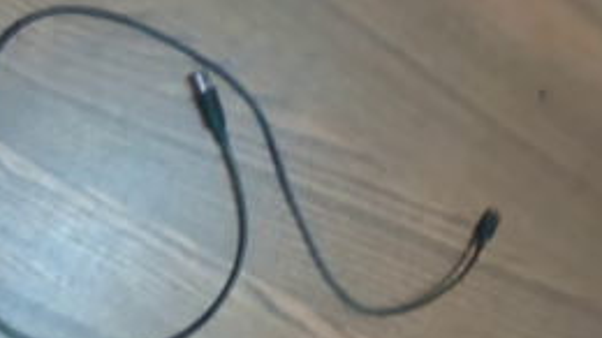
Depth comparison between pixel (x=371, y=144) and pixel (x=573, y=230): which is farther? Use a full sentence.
From the camera's viewpoint, the farther of pixel (x=371, y=144) and pixel (x=573, y=230) is pixel (x=573, y=230).
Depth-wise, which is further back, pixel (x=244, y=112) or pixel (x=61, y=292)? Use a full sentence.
Seen from the camera, of pixel (x=244, y=112) and pixel (x=61, y=292) the further one is pixel (x=244, y=112).
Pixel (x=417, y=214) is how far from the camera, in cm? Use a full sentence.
The distance from the camera to pixel (x=417, y=214) is 58.6 cm.
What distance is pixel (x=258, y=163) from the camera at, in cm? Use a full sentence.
Along the camera's viewing axis, pixel (x=258, y=163) is 51.6 cm out.
